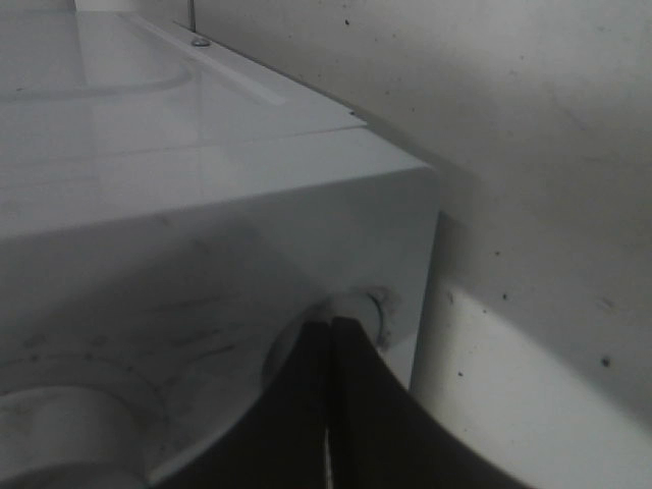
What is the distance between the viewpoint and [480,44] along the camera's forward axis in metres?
0.13

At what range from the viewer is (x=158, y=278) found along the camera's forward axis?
0.309 ft

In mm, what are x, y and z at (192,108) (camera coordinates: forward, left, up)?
(147, 38, 33)

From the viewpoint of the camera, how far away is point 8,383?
87mm

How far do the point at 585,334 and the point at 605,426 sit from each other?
21mm

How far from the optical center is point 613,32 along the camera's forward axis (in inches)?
3.91

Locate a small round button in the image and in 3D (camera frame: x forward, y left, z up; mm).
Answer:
[372, 311], at (127, -12, -22)

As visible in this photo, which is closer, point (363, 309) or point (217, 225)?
point (217, 225)

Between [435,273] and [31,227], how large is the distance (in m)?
0.11

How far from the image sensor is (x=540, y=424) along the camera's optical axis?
0.428 feet

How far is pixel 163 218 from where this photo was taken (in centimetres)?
9.1

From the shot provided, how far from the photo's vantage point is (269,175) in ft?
0.35

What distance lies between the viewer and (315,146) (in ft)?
0.41

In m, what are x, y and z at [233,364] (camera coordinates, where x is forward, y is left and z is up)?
(0.111, 0.020, -0.030)

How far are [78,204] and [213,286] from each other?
2.9 centimetres

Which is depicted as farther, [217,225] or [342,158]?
[342,158]

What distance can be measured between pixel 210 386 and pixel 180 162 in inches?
1.92
